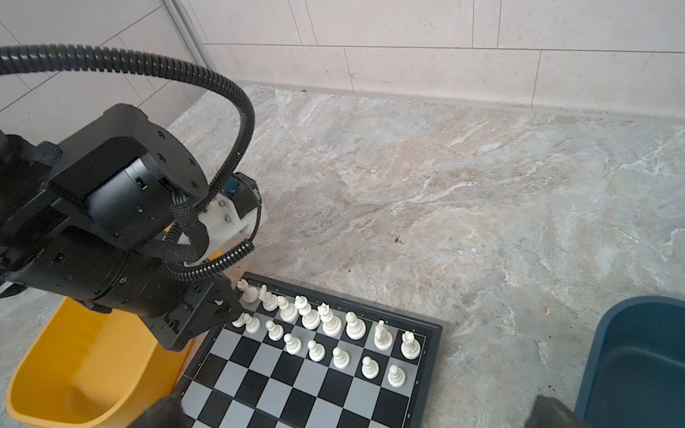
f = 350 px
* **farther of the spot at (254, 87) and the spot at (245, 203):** The spot at (254, 87)
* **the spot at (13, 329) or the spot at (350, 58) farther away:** The spot at (350, 58)
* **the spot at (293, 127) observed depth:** 26.4 in
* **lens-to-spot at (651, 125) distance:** 17.9 in
